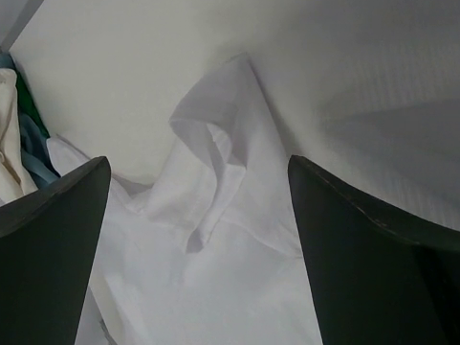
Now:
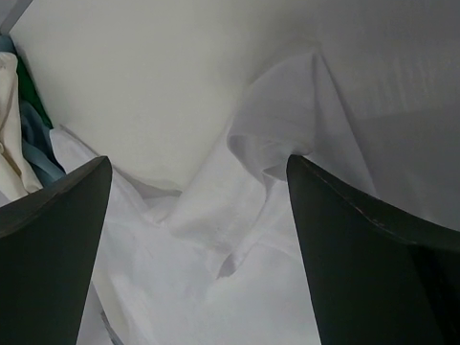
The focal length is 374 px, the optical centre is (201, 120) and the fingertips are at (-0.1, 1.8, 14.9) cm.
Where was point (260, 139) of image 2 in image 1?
[202, 130]
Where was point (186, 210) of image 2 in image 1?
[159, 196]
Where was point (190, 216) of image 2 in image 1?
[163, 201]
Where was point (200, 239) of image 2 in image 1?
[170, 220]
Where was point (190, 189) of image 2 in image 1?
[163, 177]
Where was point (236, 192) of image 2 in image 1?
[197, 177]
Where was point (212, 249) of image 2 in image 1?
[180, 227]
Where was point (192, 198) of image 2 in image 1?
[164, 185]
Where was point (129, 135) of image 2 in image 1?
[115, 138]
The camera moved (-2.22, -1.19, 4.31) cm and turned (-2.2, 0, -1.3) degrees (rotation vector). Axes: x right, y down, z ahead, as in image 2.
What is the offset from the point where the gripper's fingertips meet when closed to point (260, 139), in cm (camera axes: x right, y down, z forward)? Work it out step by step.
Same point in image 1: (202, 130)
Lens distortion: small
Without the rotation = (202, 130) rotated by (2.2, 0, 1.3) degrees = (202, 116)
Disparity in x = 202 - 260 = -58 px
Pixels from centre = 202 - 201 = 1 px
Depth = (focal length * move right - pixels from centre * move ahead) / disparity = (374 * (-2.22) - 1 * 4.31) / (-58) = (-830.28 - 4.31) / (-58) = -834.59 / (-58) = 14.4 cm
Right of the camera = (x - centre x) * depth / focal length = (260 - 201) * 14.4 / 374 = 2.3 cm
Down from the camera = (y - centre y) * depth / focal length = (139 - 120) * 14.4 / 374 = 0.7 cm
Offset = (right, down, depth) - fingertips = (2.3, 0.7, 14.4) - (-0.1, 1.8, 14.9) = (2.4, -1.1, -0.5) cm
Is that point where the fingertips would close? maybe
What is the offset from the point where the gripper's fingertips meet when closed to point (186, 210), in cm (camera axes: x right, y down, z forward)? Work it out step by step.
Same point in image 1: (159, 196)
Lens distortion: small
Without the rotation = (159, 196) rotated by (2.2, 0, 1.3) degrees = (158, 180)
Disparity in y = 180 - 210 = -30 px
Pixels from centre = 180 - 120 = 60 px
Depth = (focal length * move down - pixels from centre * move ahead) / disparity = (374 * (-1.19) - 60 * 4.31) / (-30) = (-445.06 - 258.6) / (-30) = -703.66 / (-30) = 23.5 cm
Right of the camera = (x - centre x) * depth / focal length = (186 - 201) * 23.5 / 374 = -0.9 cm
Down from the camera = (y - centre y) * depth / focal length = (210 - 120) * 23.5 / 374 = 5.7 cm
Offset = (right, down, depth) - fingertips = (-0.9, 5.7, 23.5) - (-0.1, 1.8, 14.9) = (-0.8, 3.9, 8.6) cm
Is that point where the fingertips would close? no
